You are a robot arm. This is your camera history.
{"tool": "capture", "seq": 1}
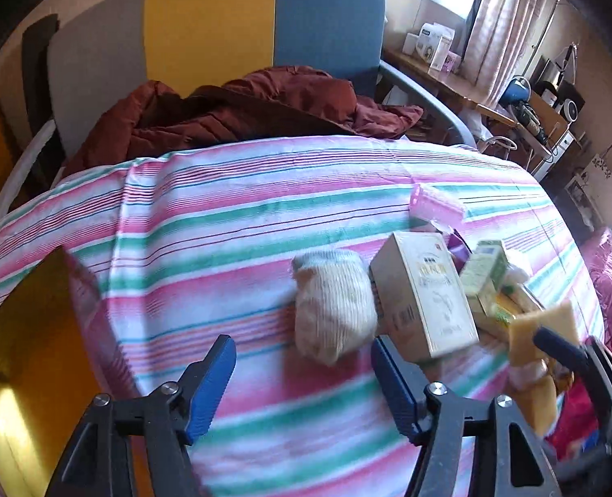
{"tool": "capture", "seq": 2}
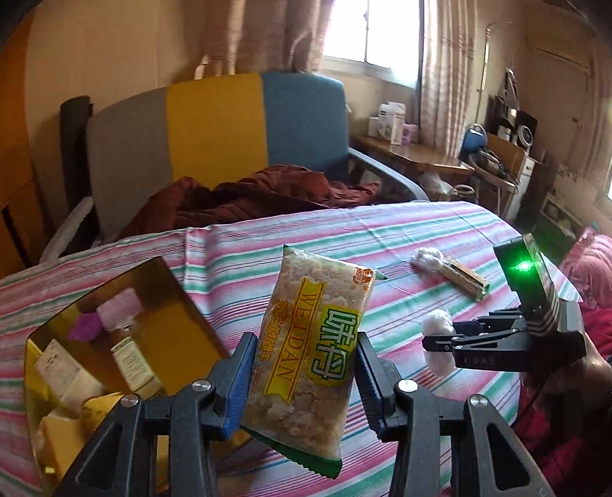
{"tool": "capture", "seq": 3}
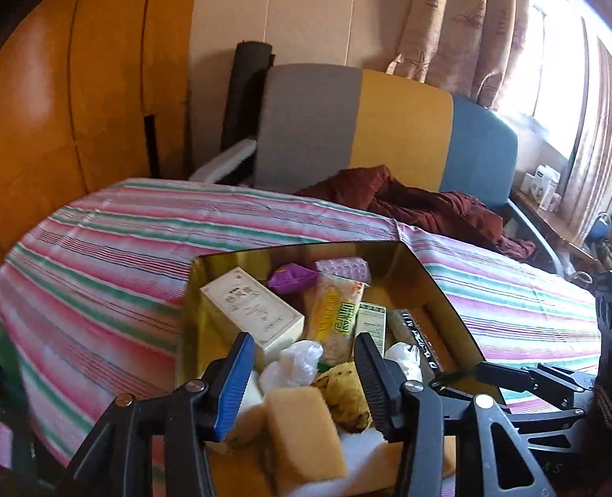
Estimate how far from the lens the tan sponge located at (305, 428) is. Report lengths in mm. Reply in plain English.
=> Estimated at 118 millimeters.
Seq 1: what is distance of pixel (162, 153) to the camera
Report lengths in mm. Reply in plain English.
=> That's 312 millimeters.
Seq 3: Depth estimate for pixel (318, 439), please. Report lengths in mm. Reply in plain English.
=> Maybe 113 millimeters.
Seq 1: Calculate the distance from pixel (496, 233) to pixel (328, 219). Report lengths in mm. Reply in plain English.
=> It comes to 260 millimeters.
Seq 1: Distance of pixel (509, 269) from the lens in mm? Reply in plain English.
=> 203 millimeters.
